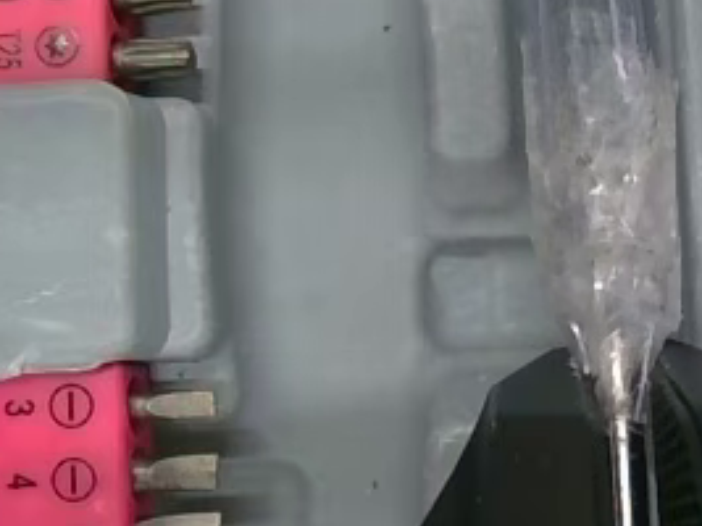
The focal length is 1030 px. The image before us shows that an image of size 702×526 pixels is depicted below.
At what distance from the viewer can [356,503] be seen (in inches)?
4.49

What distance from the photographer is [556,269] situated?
3.85 inches

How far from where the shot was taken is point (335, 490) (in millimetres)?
115

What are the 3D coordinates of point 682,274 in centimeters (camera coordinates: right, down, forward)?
(3.4, 0.1, 10.3)

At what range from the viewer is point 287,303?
11.8 cm

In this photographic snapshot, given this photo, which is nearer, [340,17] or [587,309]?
[587,309]

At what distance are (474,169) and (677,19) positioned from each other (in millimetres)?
28

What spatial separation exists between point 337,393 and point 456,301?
0.65 inches

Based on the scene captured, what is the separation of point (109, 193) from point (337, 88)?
2.7 centimetres

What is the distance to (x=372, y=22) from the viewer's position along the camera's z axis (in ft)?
0.395

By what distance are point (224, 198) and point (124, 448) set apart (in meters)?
0.029

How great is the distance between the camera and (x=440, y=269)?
0.115 metres

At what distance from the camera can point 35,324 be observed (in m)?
0.114

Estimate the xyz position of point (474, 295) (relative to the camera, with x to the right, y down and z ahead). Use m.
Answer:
(0.014, 0.004, 0.114)

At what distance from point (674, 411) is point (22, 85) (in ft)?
0.256

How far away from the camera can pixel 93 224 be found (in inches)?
4.52

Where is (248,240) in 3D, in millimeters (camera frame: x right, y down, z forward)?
(-11, -3, 119)

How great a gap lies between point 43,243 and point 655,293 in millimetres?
64

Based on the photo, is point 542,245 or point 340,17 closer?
point 542,245

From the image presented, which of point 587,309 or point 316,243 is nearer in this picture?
point 587,309

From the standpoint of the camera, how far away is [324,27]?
0.397ft
